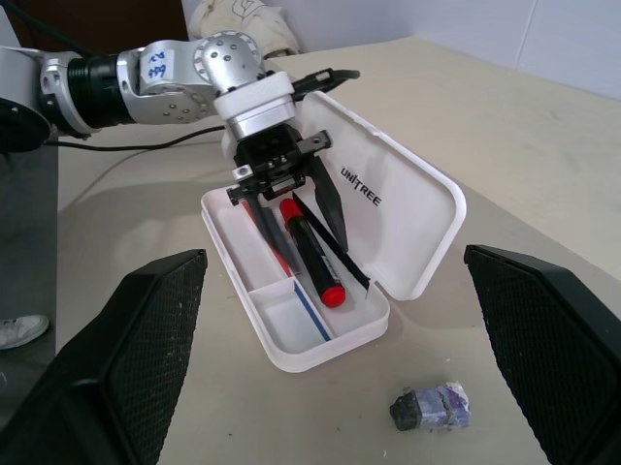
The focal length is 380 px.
<question>In this picture, how far from the camera is the open white pencil case located at (408, 228)?</question>
<answer>25.1 cm</answer>
<question>Pixel (406, 170) — depth?</question>
<answer>25.1 cm</answer>
<question>camera to pixel (336, 389) distance pls</question>
<answer>22.7 cm</answer>
<question>Could you tell me how far apart pixel (406, 170) and the open white pencil case located at (408, 228) really are?</question>
<answer>3.8 cm</answer>
<question>What is the distance between the camera and pixel (190, 57)?</question>
<answer>30.1 cm</answer>
